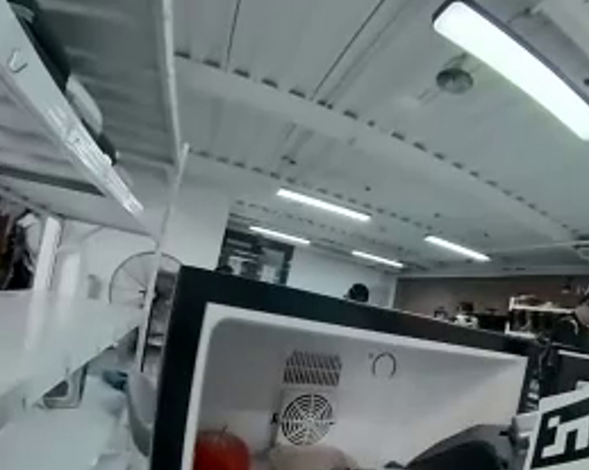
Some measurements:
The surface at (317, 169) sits 165.1in from the camera.
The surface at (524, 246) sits 161.5in from the camera.
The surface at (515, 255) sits 163.2in from the camera.
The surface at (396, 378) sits 19.9in from the camera.
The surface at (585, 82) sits 64.8in from the camera.
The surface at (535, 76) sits 55.0in from the camera.
